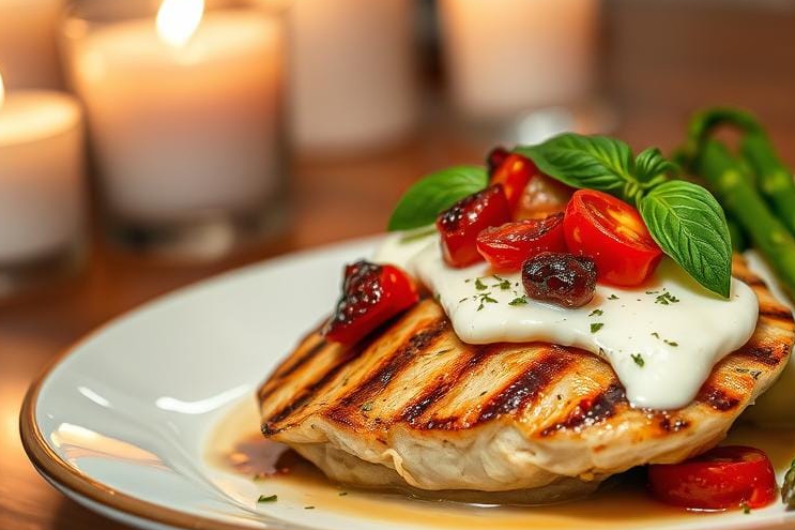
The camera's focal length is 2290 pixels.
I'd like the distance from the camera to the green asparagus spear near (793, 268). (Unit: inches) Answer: 23.0 in.
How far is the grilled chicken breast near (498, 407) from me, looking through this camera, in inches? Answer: 20.3 in.
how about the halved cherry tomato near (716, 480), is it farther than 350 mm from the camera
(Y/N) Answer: Y.
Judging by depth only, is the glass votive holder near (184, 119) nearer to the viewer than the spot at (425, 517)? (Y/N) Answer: N.
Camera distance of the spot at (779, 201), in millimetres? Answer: 611 mm.
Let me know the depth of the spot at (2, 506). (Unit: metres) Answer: 0.591 m.
